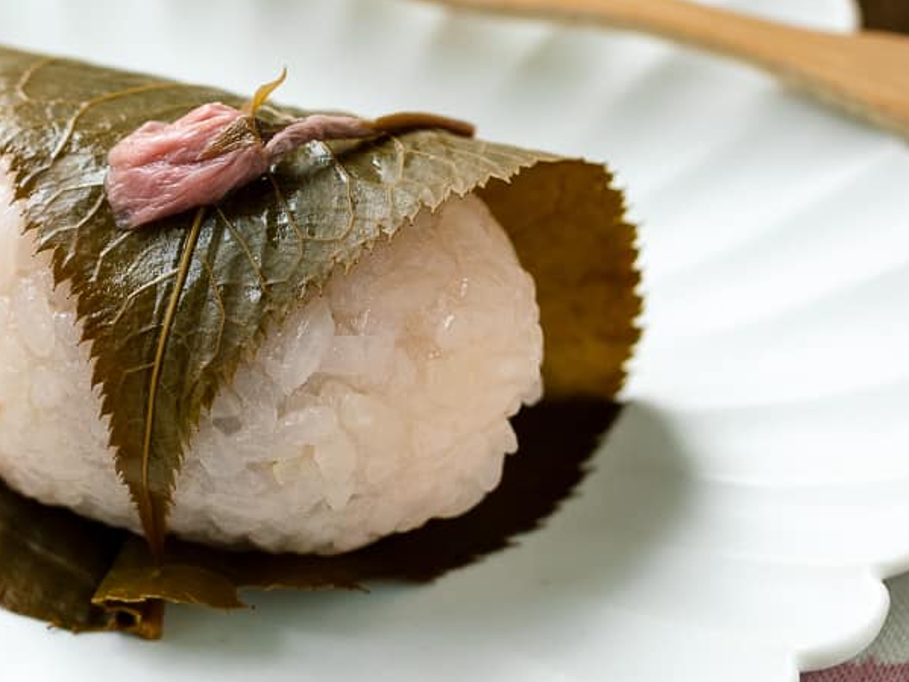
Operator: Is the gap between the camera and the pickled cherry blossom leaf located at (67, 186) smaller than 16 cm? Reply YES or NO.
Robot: NO
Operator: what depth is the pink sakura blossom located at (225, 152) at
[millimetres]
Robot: ~382 mm
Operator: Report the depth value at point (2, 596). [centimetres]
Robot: ~38.0 cm
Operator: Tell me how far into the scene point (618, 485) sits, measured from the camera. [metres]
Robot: ~0.393 m
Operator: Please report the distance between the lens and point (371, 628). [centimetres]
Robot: ~38.1 cm
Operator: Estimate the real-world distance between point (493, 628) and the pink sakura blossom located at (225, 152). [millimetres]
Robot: ~53 mm
